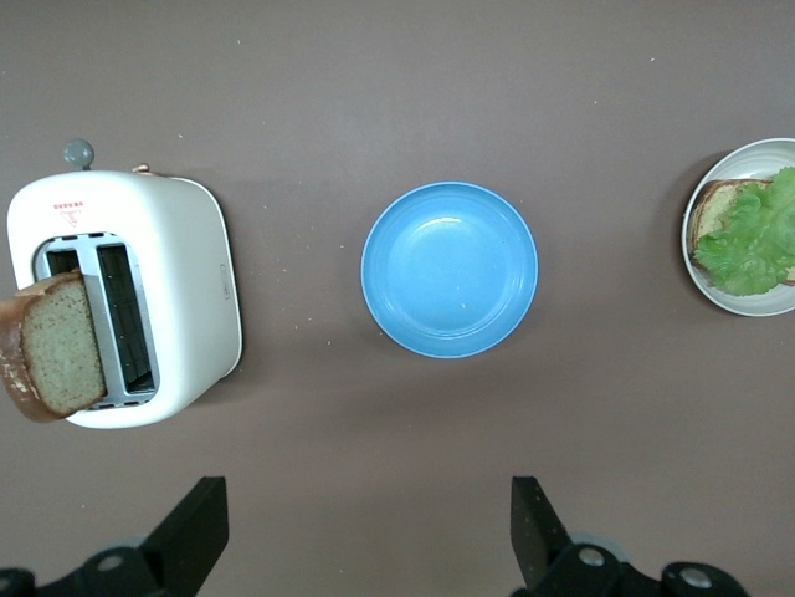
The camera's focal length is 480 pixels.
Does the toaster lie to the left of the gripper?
yes
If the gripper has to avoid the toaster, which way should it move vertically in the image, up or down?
down
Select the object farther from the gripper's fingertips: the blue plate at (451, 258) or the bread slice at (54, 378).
blue plate
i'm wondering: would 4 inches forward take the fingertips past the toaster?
no
